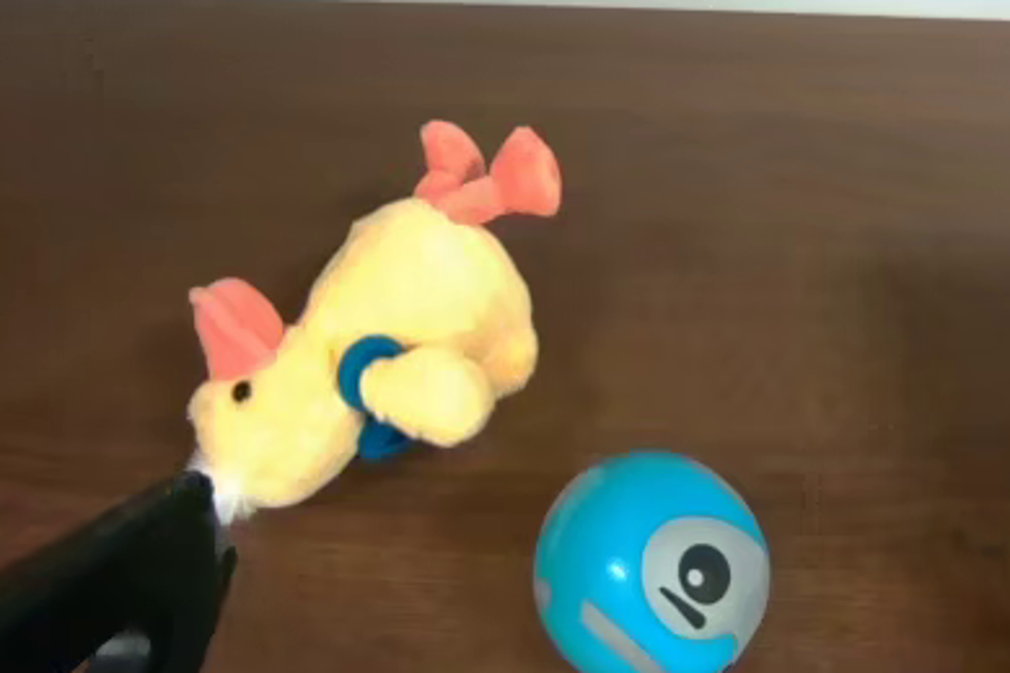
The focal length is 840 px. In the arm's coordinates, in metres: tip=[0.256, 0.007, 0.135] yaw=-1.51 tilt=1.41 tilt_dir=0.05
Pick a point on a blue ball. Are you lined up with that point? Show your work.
Blue ball: pixel (648, 575)
Where the gripper would land, going straight down: below the picture
Error right in the picture: about 0.006 m
Error up in the picture: about 0.049 m
Picture right, in the arm's axes = (cos(yaw), sin(yaw)) = (cos(-1.51), sin(-1.51)) = (0.061, -0.998)
Picture up, in the arm's axes = (-sin(yaw), cos(yaw)) = (0.998, 0.061)
Move = error right * picture right + error up * picture up = 0.006 * (0.061, -0.998) + 0.049 * (0.998, 0.061) = (0.049, -0.003) m
Goal = tip + move = (0.256, 0.007) + (0.049, -0.003) = (0.305, 0.004) m
Length of the move = sqrt(0.049^2 + (-0.003)^2) = 0.049 m
Lined up (within 0.02 m)? 0.049 >= 0.02, so no
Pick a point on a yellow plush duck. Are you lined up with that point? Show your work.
Yellow plush duck: pixel (407, 348)
Where the gripper would land, going straight down: below the picture
Error right in the picture: about -0.067 m
Error up in the picture: about 0.130 m
Picture right, in the arm's axes = (cos(yaw), sin(yaw)) = (cos(-1.51), sin(-1.51)) = (0.061, -0.998)
Picture up, in the arm's axes = (-sin(yaw), cos(yaw)) = (0.998, 0.061)
Move = error right * picture right + error up * picture up = -0.067 * (0.061, -0.998) + 0.130 * (0.998, 0.061) = (0.126, 0.075) m
Goal = tip + move = (0.256, 0.007) + (0.126, 0.075) = (0.382, 0.082) m
Length of the move = sqrt(0.126^2 + 0.075^2) = 0.147 m
Lined up (within 0.02 m)? 0.147 >= 0.02, so no
